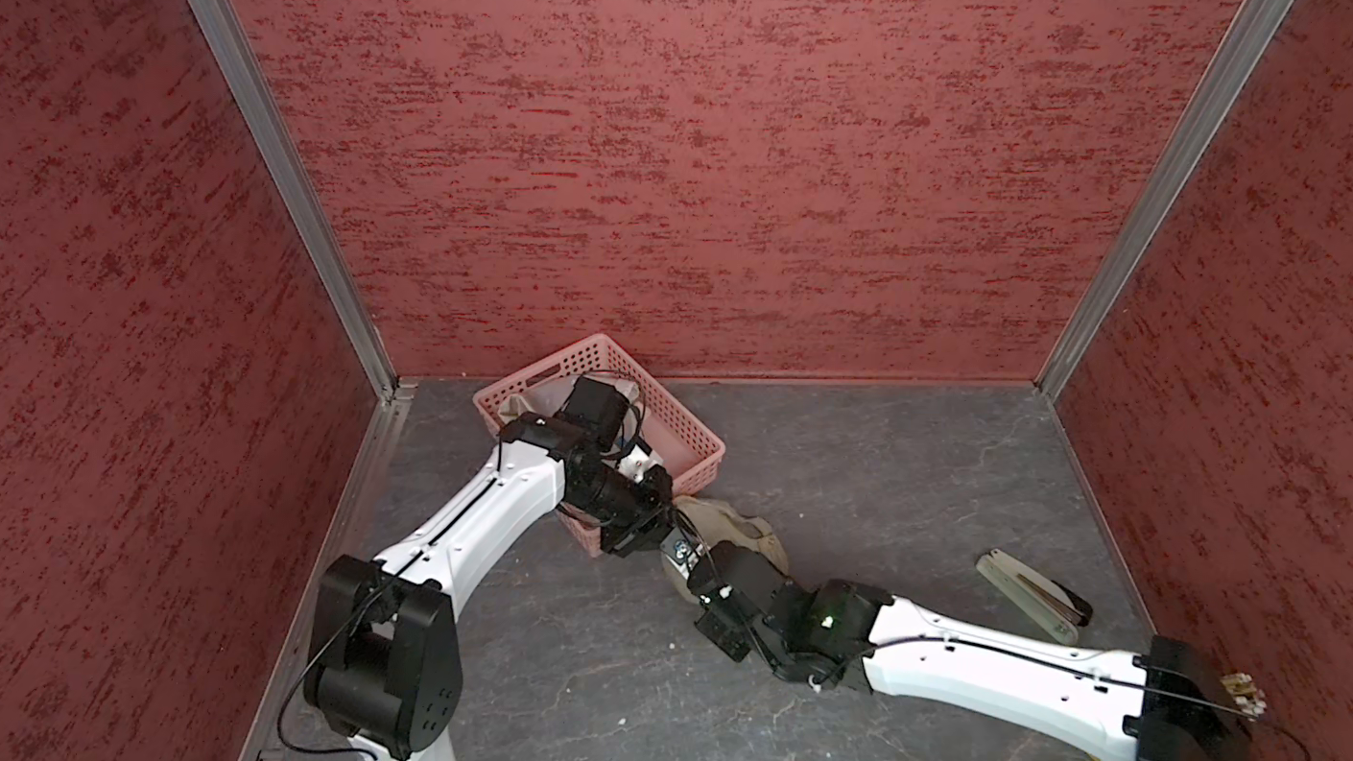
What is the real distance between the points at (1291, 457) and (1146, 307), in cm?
33.9
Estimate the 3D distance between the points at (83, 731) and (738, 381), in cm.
97.6
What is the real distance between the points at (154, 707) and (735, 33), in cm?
98.4
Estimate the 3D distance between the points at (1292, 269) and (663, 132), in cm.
75.6
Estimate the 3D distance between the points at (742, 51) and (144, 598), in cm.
89.8
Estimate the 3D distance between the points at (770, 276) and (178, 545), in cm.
85.8
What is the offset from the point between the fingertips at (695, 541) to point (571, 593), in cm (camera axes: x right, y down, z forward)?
-17.2, 9.3, 14.7
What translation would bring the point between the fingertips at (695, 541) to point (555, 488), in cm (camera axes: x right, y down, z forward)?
-12.8, -7.5, -20.5
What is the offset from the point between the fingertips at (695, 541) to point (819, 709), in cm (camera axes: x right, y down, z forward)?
15.8, 21.9, 5.1
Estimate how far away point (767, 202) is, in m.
1.00
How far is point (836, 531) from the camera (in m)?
1.05
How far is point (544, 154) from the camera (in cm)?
94.2
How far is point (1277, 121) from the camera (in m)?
0.80
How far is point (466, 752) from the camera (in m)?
0.84
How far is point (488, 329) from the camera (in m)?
1.19
